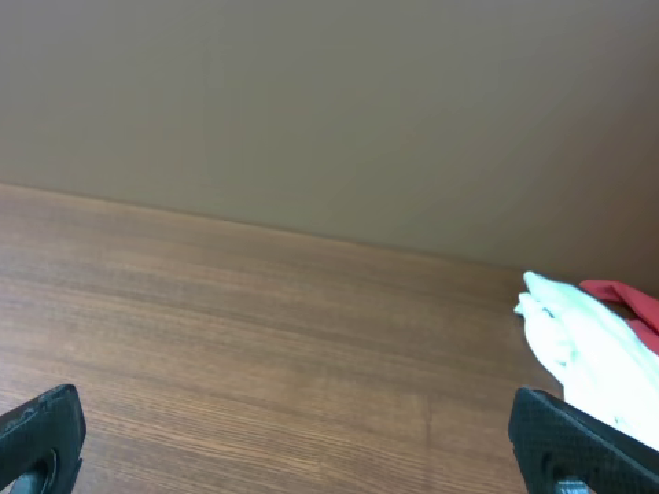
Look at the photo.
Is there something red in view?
Yes, at the right edge.

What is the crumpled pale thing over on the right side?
It looks like a bunched-up piece of white cloth.

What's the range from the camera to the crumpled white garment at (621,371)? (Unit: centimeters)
39.9

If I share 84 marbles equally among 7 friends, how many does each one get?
Each friend gets 12 marbles.

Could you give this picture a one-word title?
Tabletop

